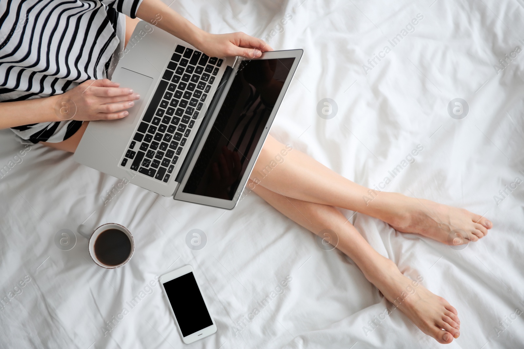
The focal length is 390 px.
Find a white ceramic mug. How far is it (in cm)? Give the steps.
Location: (96, 235)
Endpoints: (76, 229), (133, 253)
Apparent size = √((133 − 76)² + (253 − 229)²) = 62 px
Actual size ≈ 12.8 cm
Distance from the camera = focal length × actual size / apparent size = 390 × 12.8 / 62 = 80.5 cm
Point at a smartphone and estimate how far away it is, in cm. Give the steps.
Location: (187, 304)
Endpoints: (173, 270), (200, 337)
Apparent size = √((200 − 173)² + (337 − 270)²) = 72 px
Actual size ≈ 15.3 cm
Distance from the camera = focal length × actual size / apparent size = 390 × 15.3 / 72 = 82.9 cm
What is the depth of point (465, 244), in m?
0.819
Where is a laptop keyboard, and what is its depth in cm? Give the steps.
Location: (172, 113)
Endpoints: (142, 173), (202, 52)
Apparent size = √((202 − 142)² + (173 − 52)²) = 135 px
Actual size ≈ 26.5 cm
Distance from the camera = focal length × actual size / apparent size = 390 × 26.5 / 135 = 76.6 cm
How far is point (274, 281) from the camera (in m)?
0.831
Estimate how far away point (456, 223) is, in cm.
81.5
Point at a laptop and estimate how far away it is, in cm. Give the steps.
Location: (188, 118)
Endpoints: (77, 160), (295, 69)
Apparent size = √((295 − 77)² + (160 − 69)²) = 236 px
Actual size ≈ 45.7 cm
Distance from the camera = focal length × actual size / apparent size = 390 × 45.7 / 236 = 75.5 cm
